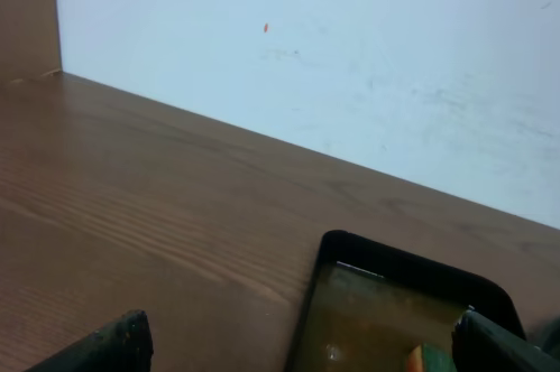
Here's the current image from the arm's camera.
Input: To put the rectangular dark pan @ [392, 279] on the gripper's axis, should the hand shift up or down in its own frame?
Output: down
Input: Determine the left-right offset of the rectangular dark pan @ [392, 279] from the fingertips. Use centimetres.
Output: right: 8.9
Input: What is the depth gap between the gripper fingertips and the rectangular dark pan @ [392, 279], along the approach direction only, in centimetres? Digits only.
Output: 22.7
